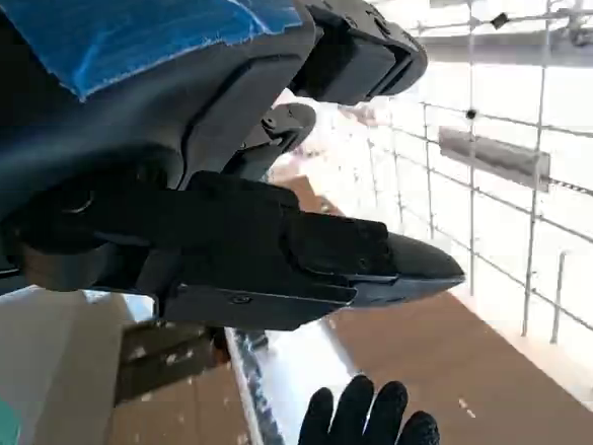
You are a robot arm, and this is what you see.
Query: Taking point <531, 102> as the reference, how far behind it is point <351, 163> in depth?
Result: Relative to point <531, 102>, point <351, 163> is further back by 7 ft.
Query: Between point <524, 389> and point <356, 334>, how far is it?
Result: The distance separating point <356, 334> and point <524, 389> is roughly 3 ft.
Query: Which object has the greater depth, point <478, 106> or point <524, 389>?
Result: Between point <478, 106> and point <524, 389>, the greater distance from the camera belongs to point <478, 106>.
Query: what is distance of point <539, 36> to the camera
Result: The scene depth at point <539, 36> is 7 ft.
